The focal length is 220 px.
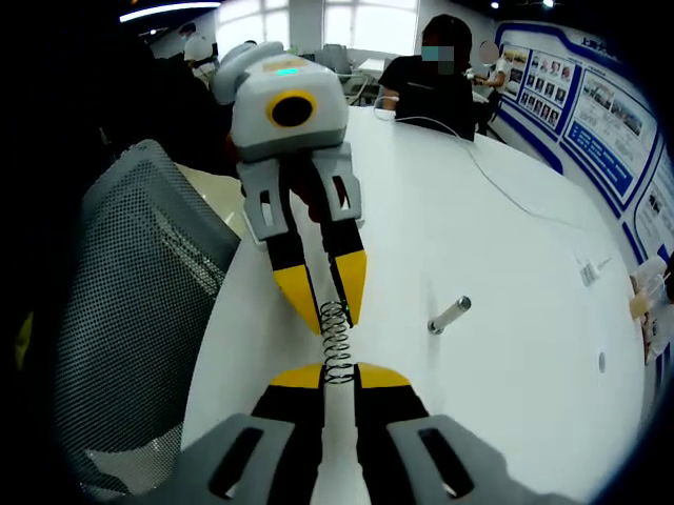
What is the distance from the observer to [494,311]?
0.656 feet

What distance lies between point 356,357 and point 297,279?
0.304ft

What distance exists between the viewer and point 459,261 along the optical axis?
237mm

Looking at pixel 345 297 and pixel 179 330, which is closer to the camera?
pixel 345 297

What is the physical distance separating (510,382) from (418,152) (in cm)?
41.2

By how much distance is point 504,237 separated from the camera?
26.5cm

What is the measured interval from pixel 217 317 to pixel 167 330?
0.059 metres

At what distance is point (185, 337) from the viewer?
0.184 m

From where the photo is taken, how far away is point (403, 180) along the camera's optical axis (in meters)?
0.321

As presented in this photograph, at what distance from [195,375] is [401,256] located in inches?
9.70

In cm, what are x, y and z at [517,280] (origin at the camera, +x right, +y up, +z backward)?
(23.2, -2.7, -22.3)

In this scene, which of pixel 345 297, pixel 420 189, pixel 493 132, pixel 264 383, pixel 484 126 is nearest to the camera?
pixel 345 297

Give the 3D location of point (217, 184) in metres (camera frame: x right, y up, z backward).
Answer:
(-1.034, 0.631, -1.583)

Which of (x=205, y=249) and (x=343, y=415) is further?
(x=205, y=249)

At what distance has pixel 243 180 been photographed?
0.135 metres

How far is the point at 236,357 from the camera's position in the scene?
170 millimetres

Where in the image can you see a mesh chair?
(127, 295)

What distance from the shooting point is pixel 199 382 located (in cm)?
15.1
